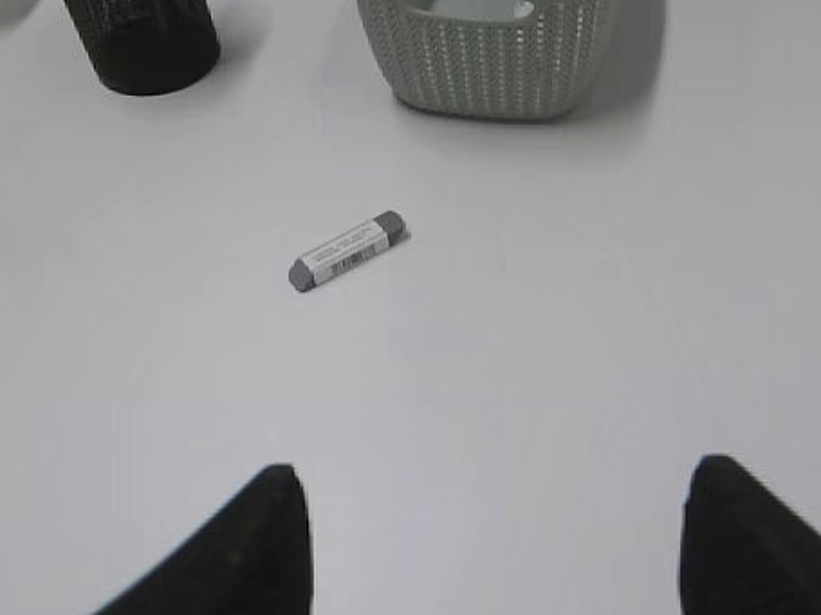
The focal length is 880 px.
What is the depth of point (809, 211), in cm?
46.4
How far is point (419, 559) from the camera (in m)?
0.35
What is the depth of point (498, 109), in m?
0.51
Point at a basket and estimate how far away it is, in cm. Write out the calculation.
Location: (489, 45)
Edges: (367, 33), (612, 33)
Span in pixels = 612 - 367 = 245 px
Physical span ≈ 13.5 cm
Depth = focal length * physical span / span in pixels = 880 * 13.5 / 245 = 48.5 cm
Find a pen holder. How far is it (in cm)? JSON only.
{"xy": [132, 18], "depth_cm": 50.9}
